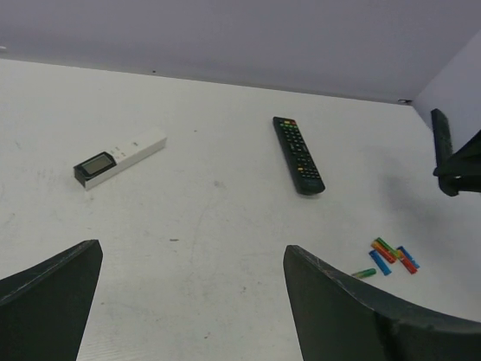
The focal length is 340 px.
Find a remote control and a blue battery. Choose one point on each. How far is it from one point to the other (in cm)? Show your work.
Remote control: at (309, 183), depth ≈ 56.1 cm
Blue battery: at (375, 257), depth ≈ 54.0 cm
Difference in the image plane ≈ 15.6 cm
Depth difference = 56.1 - 54.0 = 2.1 cm
Total distance = sqrt(difference in the image plane^2 + depth difference^2) = sqrt(15.6^2 + 2.1^2) = 15.7 cm
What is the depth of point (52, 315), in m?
0.105
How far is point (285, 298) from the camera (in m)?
0.459
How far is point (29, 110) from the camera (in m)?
0.509
